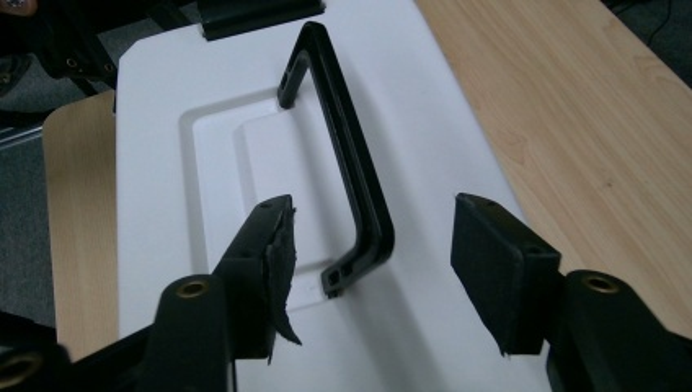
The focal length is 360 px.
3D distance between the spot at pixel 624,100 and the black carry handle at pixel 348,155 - 34.1 centimeters
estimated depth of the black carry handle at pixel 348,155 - 12.3 centimeters
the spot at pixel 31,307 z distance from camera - 97.7 centimeters
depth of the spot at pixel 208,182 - 17.1 centimeters
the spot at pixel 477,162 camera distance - 15.6 centimeters
